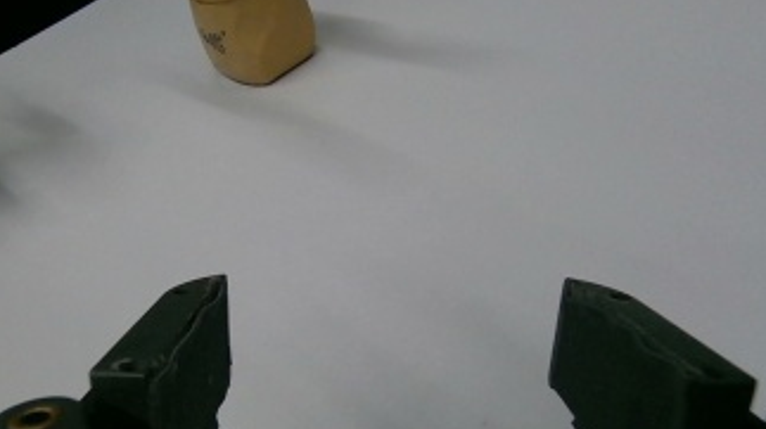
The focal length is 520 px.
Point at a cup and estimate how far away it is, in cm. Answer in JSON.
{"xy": [250, 29], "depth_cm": 32.4}
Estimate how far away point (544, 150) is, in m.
0.243
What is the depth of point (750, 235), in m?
0.189
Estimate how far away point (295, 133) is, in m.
0.302
